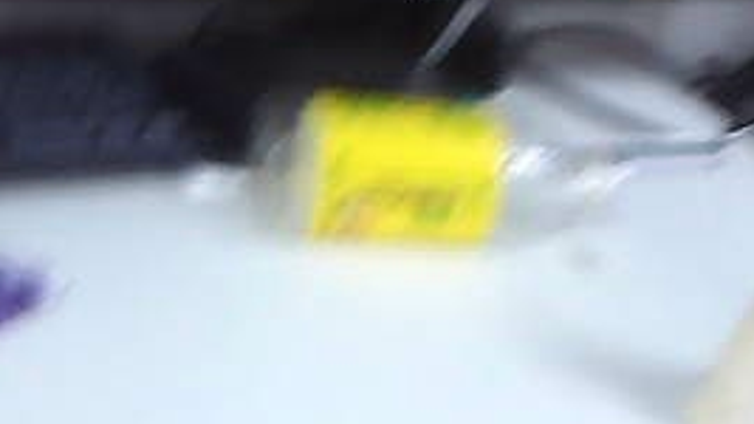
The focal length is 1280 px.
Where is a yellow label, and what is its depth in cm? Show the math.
Location: (399, 171)
Endpoints: (299, 163), (500, 170)
Size in pixels = sqrt((500 - 299)^2 + (170 - 163)^2) = 201 px
True size: about 8.8 cm
Depth = focal length * true size / size in pixels = 1280 * 8.8 / 201 = 56.0 cm
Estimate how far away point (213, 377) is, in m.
0.473
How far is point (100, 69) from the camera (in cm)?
61.9
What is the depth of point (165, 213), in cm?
56.8
